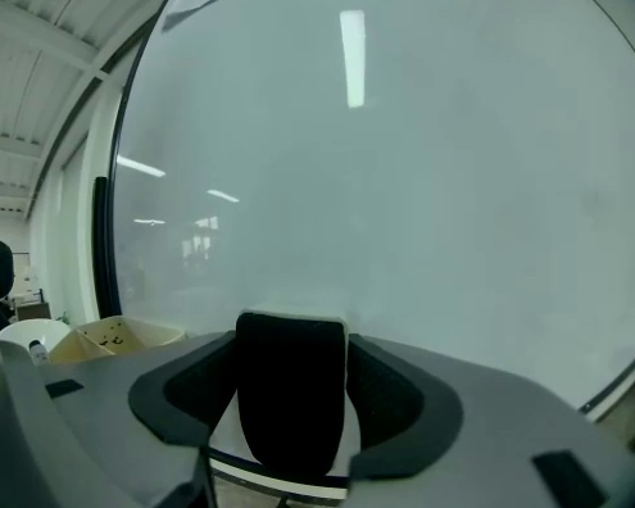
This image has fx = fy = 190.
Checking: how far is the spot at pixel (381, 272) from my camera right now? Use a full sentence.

The camera sees the spot at pixel (381, 272) at a depth of 103 mm.

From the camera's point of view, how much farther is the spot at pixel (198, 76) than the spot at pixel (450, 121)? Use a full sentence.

Depth-wise, the spot at pixel (198, 76) exceeds the spot at pixel (450, 121) by 26 mm.

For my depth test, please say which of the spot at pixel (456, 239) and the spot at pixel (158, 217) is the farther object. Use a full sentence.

Looking at the spot at pixel (456, 239) and the spot at pixel (158, 217), the one further back is the spot at pixel (158, 217).

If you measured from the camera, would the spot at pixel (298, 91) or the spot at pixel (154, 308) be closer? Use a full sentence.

Of the two, the spot at pixel (298, 91) and the spot at pixel (154, 308), the one nearest the camera is the spot at pixel (298, 91).

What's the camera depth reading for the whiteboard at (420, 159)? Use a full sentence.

Measured from the camera, the whiteboard at (420, 159) is 95 mm away.

